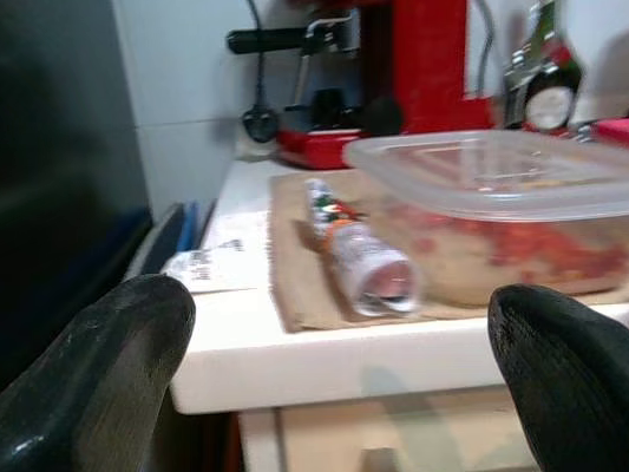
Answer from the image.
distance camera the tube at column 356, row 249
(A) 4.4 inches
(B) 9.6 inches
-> (B) 9.6 inches
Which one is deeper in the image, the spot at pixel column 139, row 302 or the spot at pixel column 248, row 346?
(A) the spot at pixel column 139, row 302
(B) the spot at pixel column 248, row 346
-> (B) the spot at pixel column 248, row 346
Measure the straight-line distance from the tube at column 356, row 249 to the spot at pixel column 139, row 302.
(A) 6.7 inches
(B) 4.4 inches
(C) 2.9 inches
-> (A) 6.7 inches
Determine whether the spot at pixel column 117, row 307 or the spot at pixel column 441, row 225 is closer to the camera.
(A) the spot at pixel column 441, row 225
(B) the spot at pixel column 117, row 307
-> (B) the spot at pixel column 117, row 307
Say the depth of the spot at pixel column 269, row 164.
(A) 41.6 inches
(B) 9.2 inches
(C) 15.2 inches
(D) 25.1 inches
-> (D) 25.1 inches
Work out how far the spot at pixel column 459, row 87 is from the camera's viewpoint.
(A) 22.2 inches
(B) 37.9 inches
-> (A) 22.2 inches
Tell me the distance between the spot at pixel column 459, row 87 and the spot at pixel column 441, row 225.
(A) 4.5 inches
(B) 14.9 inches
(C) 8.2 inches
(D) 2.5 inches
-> (B) 14.9 inches
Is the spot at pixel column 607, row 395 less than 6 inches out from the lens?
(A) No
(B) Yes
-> (B) Yes
